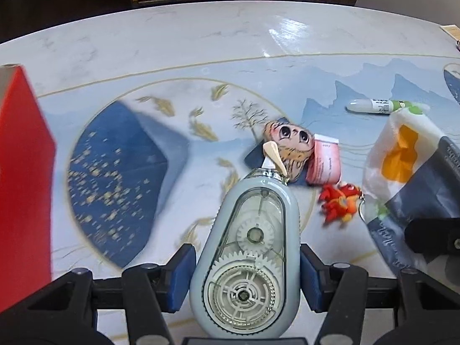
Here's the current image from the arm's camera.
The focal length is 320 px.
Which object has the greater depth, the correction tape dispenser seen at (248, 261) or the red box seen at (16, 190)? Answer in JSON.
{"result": "red box"}
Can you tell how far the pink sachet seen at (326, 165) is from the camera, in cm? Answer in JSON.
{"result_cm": 28.8}
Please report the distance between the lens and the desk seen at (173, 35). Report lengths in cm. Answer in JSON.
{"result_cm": 41.9}
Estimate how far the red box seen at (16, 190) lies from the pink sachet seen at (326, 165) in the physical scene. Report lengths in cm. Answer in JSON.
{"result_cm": 26.3}
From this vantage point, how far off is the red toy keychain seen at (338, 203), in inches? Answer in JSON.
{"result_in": 10.9}
